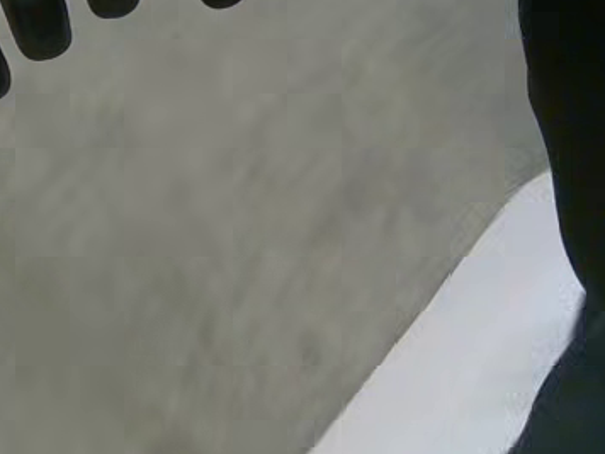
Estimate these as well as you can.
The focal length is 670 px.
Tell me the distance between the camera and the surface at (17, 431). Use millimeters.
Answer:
around 550 mm
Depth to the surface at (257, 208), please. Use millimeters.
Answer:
around 733 mm
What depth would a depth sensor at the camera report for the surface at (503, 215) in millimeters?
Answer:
around 918 mm
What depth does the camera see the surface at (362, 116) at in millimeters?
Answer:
around 848 mm
